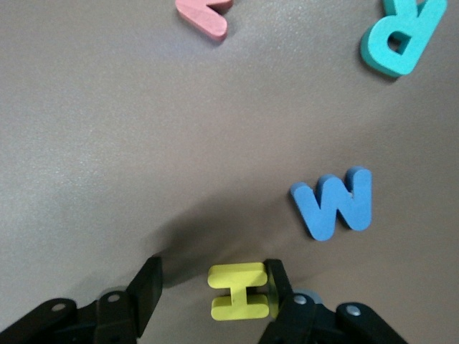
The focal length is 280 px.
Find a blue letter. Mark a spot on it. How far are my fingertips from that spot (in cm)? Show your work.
Where the fingertips would meet: at (214, 280), depth ≈ 16.4 cm
Blue letter: at (353, 203), depth ≈ 13.7 cm
Forward = object depth − fingertip depth = 13.7 − 16.4 = -2.7 cm
Right of the fingertips ≈ 7.0 cm
Down from the fingertips ≈ -4.8 cm
Total distance = √(forward² + right² + down²) = √((-2.7)² + 7.0² + (-4.8)²) = 8.9 cm
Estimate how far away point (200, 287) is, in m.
0.154
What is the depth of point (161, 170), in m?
0.139
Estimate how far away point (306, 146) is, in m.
0.137
